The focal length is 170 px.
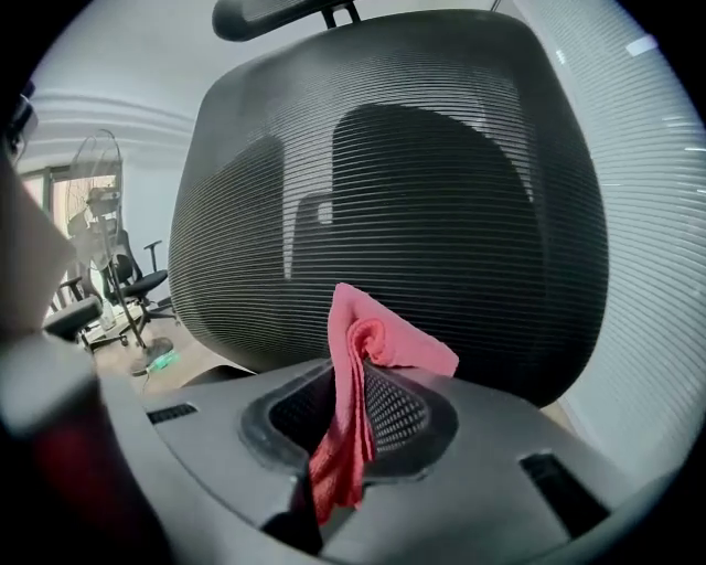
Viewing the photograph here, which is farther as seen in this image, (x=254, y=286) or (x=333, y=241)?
(x=254, y=286)

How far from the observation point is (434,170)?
3.81 inches

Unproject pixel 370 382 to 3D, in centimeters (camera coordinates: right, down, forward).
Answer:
(0.9, 6.5, 9.4)

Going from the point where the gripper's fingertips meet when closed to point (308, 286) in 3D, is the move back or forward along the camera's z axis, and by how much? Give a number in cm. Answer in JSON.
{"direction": "forward", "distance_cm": 3.2}

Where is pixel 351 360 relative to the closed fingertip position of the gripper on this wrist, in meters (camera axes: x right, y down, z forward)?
(0.005, 0.000, -0.006)

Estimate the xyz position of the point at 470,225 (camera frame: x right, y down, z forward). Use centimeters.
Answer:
(7.8, -3.5, 9.6)

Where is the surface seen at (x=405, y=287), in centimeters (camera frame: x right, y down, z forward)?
(3.6, 0.6, 11.5)

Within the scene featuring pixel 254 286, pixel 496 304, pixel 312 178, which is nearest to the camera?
pixel 496 304

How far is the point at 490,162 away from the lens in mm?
84

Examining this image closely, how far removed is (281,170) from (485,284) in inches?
7.54

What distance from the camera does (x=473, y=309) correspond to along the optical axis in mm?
103

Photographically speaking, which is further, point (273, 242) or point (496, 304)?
point (273, 242)

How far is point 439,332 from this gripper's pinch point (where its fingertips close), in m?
0.071

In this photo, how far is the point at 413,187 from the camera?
0.103m

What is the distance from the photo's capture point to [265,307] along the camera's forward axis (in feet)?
0.513

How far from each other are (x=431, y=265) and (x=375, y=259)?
3.9cm

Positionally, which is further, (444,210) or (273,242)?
(273,242)

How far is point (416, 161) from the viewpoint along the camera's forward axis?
99 millimetres

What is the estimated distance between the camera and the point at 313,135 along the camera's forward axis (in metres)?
0.118

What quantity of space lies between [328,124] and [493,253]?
169mm

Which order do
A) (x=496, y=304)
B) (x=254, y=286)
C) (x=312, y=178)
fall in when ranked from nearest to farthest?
1. (x=496, y=304)
2. (x=312, y=178)
3. (x=254, y=286)

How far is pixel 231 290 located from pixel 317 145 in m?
0.175

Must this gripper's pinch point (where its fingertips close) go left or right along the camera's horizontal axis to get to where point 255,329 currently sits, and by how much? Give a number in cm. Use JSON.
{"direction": "left", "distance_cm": 10.6}

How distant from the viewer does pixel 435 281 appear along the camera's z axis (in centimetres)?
10.8

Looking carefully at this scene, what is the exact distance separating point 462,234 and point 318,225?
10.6cm

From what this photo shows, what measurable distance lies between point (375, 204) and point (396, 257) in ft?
0.133

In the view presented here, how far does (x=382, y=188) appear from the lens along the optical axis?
0.356 ft
